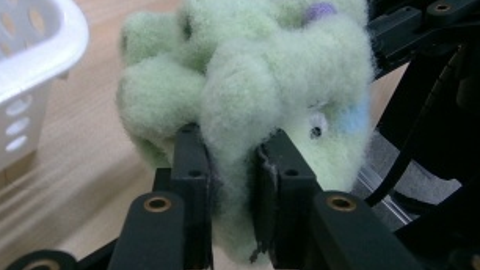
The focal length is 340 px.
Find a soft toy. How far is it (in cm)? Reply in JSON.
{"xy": [250, 65], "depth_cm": 8.1}
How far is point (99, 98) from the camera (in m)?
0.188
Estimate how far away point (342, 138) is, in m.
0.101
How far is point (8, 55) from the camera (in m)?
0.135
